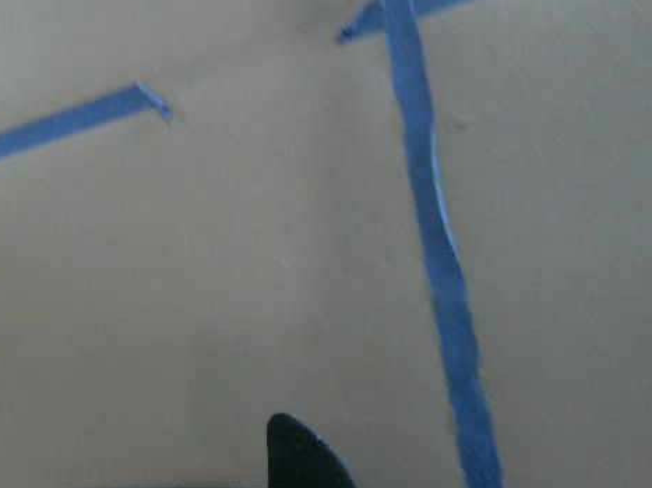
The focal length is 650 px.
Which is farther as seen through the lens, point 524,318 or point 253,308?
point 253,308

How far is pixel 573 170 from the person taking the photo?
166 millimetres

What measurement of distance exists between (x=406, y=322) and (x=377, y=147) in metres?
0.050

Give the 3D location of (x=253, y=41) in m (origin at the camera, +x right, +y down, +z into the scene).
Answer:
(-0.023, -0.065, 0.202)

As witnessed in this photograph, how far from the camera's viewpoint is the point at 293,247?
0.634 feet

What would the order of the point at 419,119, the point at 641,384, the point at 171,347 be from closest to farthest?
the point at 641,384 < the point at 419,119 < the point at 171,347

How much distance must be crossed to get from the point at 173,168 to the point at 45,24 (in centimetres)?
8.4

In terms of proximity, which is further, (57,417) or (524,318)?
(57,417)

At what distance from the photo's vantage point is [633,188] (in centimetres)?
16.1

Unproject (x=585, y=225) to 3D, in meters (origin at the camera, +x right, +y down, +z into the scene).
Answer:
(0.065, -0.005, 0.164)

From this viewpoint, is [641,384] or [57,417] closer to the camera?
[641,384]

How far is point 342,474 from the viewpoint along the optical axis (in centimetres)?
18.1

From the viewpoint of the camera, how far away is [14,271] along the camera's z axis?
0.760 feet

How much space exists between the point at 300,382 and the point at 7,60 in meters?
0.169

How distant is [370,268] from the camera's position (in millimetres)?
184

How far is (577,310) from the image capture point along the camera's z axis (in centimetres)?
16.4

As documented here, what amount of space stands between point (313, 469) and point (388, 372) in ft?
0.111

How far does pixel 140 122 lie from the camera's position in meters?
0.216

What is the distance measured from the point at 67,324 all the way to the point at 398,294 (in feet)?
0.385

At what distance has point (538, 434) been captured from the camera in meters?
0.166

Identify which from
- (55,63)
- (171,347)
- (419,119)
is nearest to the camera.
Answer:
(419,119)

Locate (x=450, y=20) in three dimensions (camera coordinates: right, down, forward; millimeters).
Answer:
(34, -62, 179)

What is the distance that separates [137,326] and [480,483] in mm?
115
